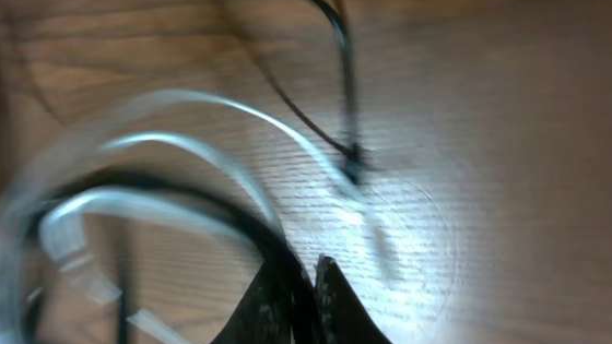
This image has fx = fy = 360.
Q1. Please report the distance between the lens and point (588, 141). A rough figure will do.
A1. 157 millimetres

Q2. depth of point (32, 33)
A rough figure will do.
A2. 214 millimetres

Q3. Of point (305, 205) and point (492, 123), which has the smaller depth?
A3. point (492, 123)

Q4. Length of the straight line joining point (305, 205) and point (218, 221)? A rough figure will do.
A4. 63 millimetres

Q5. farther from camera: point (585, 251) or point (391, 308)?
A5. point (391, 308)

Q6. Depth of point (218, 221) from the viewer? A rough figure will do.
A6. 232 millimetres

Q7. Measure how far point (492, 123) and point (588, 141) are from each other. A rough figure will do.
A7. 39 millimetres

